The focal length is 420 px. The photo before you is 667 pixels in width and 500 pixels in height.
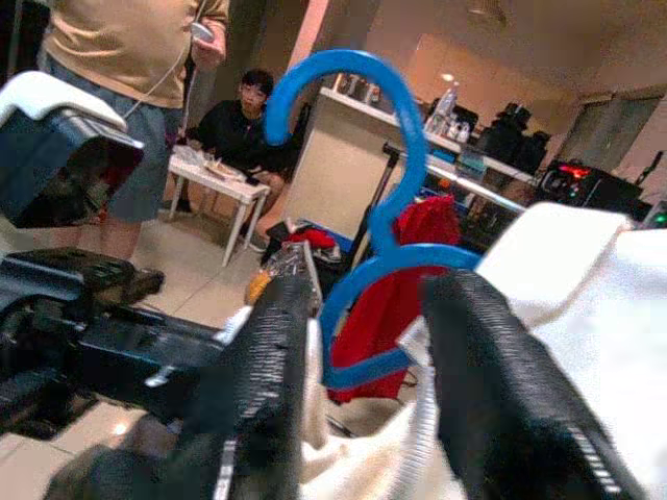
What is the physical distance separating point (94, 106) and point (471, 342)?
0.144m

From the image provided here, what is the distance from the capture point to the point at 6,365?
12.5 centimetres

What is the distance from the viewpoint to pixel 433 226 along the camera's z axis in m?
0.964

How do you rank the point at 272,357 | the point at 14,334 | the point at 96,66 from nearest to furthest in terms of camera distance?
the point at 272,357
the point at 14,334
the point at 96,66

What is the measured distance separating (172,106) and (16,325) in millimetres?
1078

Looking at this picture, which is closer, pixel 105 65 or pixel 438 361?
pixel 438 361

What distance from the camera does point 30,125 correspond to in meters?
0.129

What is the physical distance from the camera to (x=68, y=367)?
0.135 meters

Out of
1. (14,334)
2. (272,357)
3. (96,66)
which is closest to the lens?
(272,357)

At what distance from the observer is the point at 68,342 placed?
0.438 feet

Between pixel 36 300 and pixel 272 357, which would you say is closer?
pixel 272 357

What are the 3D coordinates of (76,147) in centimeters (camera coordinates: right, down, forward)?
(-8.1, -3.0, 13.1)

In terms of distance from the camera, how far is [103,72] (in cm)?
99.9

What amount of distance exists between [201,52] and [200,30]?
50 millimetres

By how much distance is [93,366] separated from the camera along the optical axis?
13.6 cm

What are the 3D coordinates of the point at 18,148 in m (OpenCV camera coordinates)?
(-0.098, -0.030, 0.129)

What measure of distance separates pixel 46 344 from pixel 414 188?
0.431 feet

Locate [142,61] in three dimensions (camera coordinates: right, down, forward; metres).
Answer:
(-0.463, -0.441, 1.009)

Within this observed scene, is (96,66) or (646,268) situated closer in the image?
(646,268)

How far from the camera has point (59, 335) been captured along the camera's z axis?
0.436 feet

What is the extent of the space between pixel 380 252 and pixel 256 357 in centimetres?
9.1

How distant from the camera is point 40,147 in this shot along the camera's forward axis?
130mm
